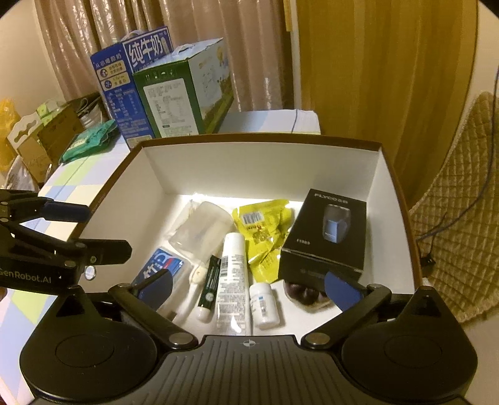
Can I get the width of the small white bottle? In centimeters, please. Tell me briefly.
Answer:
roughly 2.8 cm
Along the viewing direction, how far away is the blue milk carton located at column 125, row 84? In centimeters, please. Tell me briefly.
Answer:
Somewhere near 37.7 cm.
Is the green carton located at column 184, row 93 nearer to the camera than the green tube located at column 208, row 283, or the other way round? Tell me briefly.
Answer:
The green tube is closer to the camera.
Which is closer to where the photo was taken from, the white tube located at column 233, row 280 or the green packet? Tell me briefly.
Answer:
the white tube
